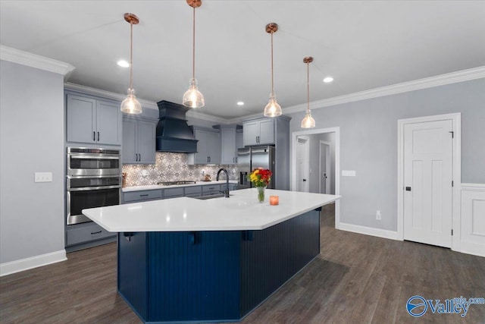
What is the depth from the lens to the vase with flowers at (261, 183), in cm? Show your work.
Edges: (269, 169), (259, 202)
Real size across the view: about 37.0 cm
Apparent size = sqrt((269 - 259)^2 + (202 - 169)^2) = 34 px
Focal length: about 220 px
Depth = focal length * real size / apparent size = 220 * 37.0 / 34 = 239.4 cm
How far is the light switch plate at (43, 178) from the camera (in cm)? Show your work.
Edges: (34, 177), (52, 177)
Real size across the view: about 23.8 cm
Apparent size = 52 - 34 = 18 px
Depth = focal length * real size / apparent size = 220 * 23.8 / 18 = 290.9 cm
